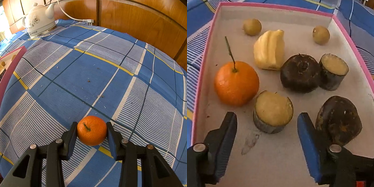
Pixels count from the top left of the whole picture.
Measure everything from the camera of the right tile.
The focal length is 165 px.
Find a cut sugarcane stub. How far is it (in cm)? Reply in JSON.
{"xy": [273, 111], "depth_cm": 13.0}
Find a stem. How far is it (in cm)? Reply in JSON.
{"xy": [234, 68], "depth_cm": 13.7}
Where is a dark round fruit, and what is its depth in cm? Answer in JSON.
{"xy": [301, 74], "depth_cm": 16.2}
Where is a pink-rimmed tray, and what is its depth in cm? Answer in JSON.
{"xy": [356, 52], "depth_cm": 19.6}
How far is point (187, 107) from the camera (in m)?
0.14
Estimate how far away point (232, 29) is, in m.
0.22
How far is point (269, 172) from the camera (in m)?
0.12
